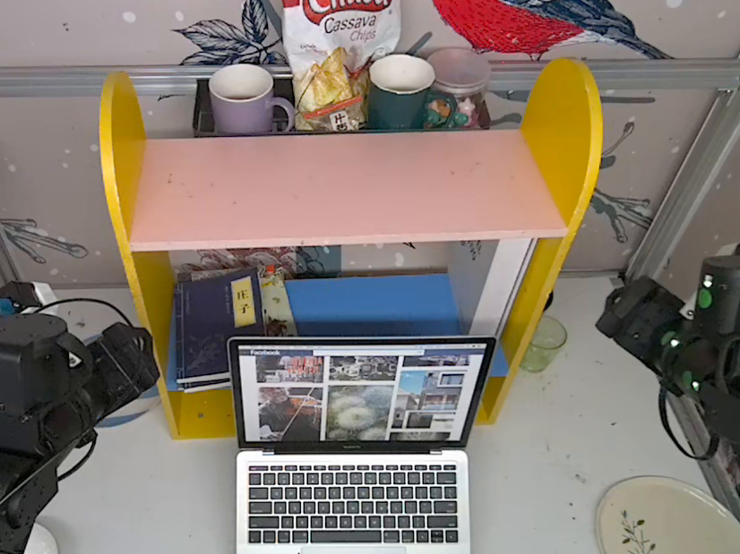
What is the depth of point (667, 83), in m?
0.956
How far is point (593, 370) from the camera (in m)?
1.109
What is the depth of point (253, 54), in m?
0.964
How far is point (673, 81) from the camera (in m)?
0.959
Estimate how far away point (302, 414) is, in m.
0.809
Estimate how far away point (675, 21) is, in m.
0.912
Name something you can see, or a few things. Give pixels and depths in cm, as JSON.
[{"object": "green drinking glass", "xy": [536, 358], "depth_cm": 108.2}, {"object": "dark green mug", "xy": [401, 81], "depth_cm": 85.9}, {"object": "black tray", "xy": [297, 131], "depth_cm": 88.6}, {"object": "lilac mug", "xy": [243, 101], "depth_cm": 82.4}]
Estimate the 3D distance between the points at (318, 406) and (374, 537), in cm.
19.6
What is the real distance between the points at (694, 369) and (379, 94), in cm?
48.6
